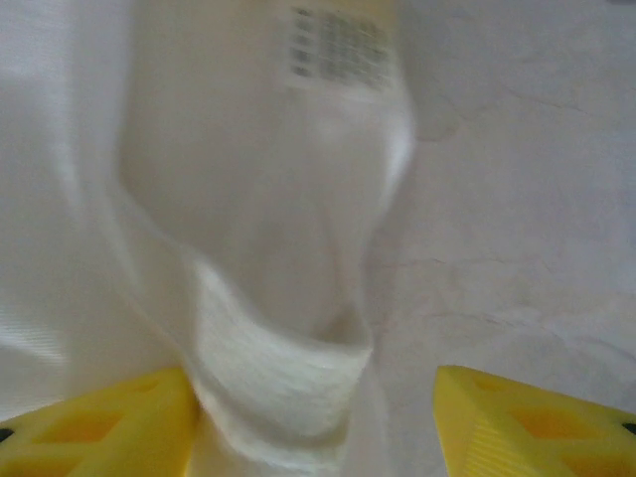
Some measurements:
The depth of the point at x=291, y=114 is 129 mm.
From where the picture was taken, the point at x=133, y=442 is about 63 mm away.
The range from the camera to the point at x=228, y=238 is 118 mm.
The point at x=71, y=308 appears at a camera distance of 101 mm.
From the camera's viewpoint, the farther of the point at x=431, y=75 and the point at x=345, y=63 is the point at x=431, y=75.
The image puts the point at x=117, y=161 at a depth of 105 mm.
